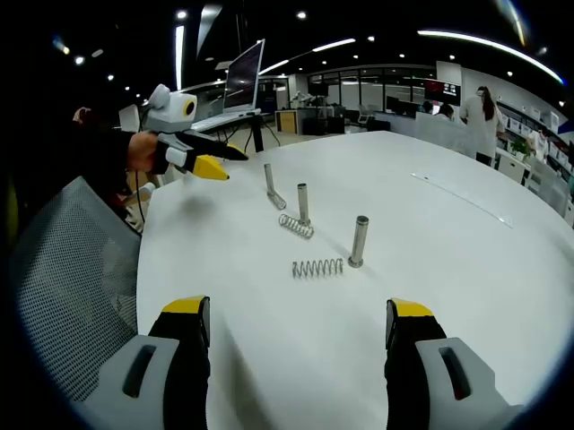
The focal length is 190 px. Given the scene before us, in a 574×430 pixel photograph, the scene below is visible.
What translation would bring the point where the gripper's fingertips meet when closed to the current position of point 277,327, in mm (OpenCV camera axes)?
(-18, 31, 17)

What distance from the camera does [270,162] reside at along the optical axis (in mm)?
515

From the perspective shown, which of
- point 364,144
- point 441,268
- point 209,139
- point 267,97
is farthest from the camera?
point 267,97

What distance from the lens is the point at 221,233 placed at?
0.856 feet

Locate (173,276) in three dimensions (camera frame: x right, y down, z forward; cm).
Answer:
(-15.0, 7.1, 19.4)

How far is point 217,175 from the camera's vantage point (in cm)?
23.6

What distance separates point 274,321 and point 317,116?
5286 mm

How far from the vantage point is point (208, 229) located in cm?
27.0

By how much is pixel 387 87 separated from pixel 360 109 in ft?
4.153

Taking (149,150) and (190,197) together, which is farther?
(190,197)

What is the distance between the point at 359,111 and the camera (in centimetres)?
482.8

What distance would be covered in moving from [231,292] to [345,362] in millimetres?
126

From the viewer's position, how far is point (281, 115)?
15.479 ft

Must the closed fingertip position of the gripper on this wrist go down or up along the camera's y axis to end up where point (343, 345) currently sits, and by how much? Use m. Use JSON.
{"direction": "down", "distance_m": 0.039}

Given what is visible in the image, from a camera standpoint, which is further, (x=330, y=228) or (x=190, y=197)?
(x=190, y=197)

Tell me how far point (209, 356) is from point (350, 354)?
116mm

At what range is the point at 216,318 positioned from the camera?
0.150 m

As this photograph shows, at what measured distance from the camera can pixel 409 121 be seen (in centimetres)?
324.1

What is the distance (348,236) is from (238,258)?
138mm

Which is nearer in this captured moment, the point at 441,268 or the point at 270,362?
the point at 270,362

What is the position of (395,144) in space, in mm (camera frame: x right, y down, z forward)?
(415, -304, 655)

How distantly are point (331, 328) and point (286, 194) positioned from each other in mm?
247

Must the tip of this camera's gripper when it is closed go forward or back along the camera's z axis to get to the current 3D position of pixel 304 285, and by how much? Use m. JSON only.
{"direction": "forward", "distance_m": 0.054}

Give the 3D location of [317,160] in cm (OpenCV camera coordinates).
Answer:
(6.3, -15.7, 49.3)

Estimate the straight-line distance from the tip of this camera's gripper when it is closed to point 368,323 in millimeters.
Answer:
66

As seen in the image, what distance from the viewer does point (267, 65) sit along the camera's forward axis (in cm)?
458.4

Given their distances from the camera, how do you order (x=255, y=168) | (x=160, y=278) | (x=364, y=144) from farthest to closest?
(x=364, y=144) > (x=255, y=168) > (x=160, y=278)
